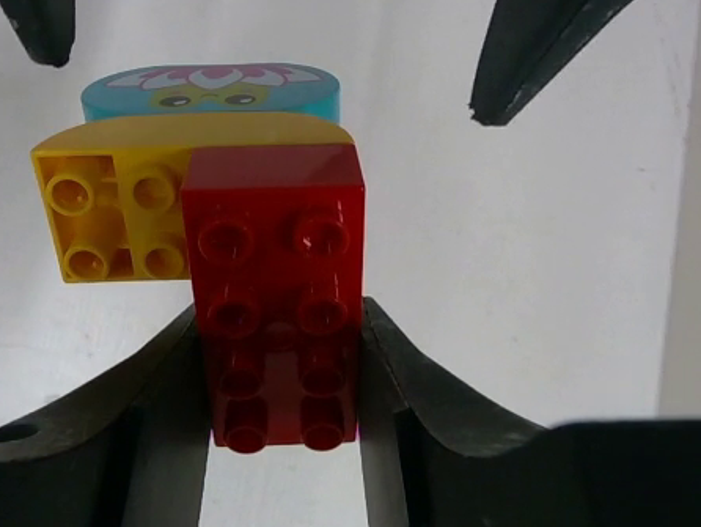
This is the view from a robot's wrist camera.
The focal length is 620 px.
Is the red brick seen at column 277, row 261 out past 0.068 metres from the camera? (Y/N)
Y
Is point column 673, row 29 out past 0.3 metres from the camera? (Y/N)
Y
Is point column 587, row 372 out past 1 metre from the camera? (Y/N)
N
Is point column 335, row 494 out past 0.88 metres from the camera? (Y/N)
N
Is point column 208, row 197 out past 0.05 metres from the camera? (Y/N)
Y
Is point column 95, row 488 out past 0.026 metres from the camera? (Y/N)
Y
